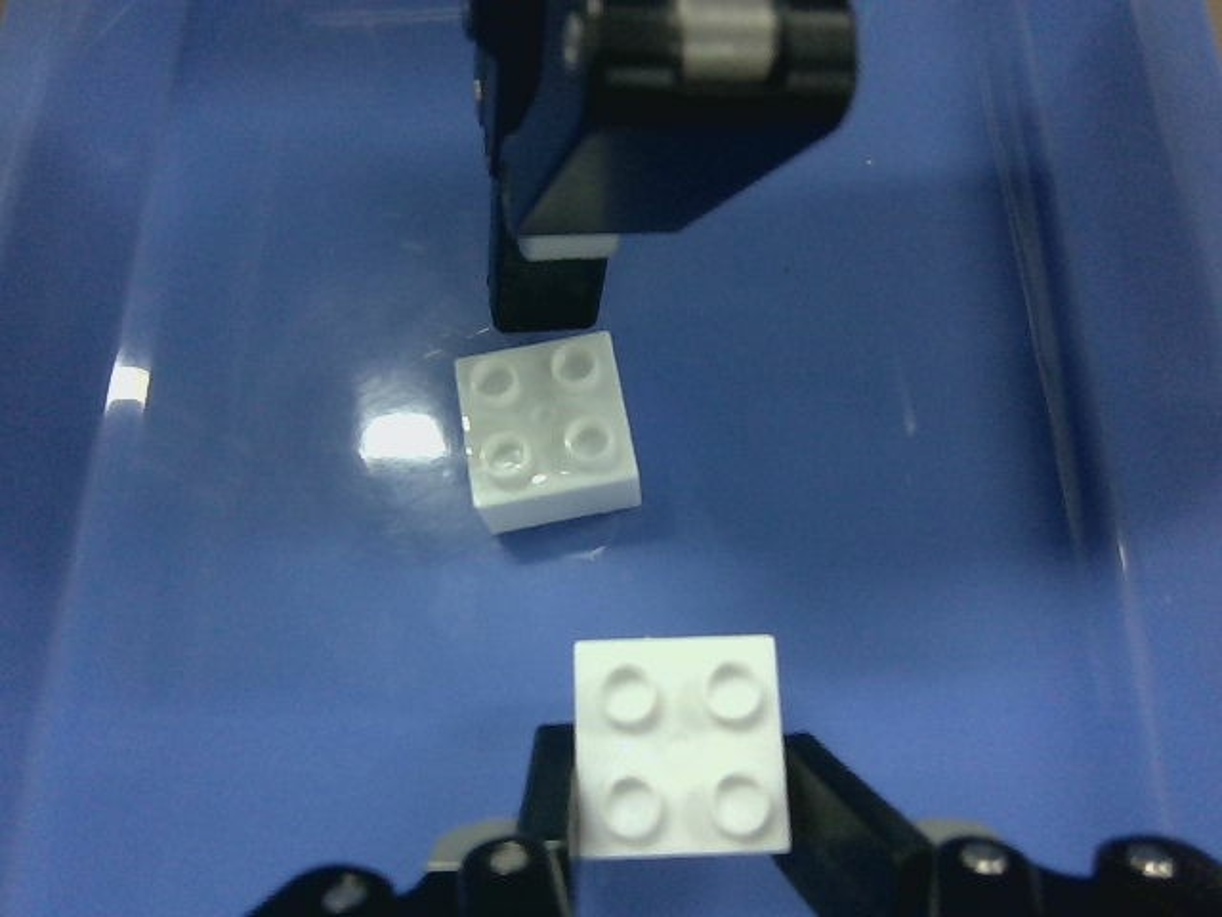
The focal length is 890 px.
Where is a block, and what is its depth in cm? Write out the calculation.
Pixel: (680, 746)
Opposite edges: (677, 639), (684, 855)
Span in the image = √((684 - 677)² + (855 - 639)²) = 216 px
Physical span ≈ 3.1 cm
Depth = focal length × physical span / span in the image = 890 × 3.1 / 216 = 12.8 cm
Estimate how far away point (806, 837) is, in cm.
13.2
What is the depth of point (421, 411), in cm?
19.4
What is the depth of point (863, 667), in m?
0.17
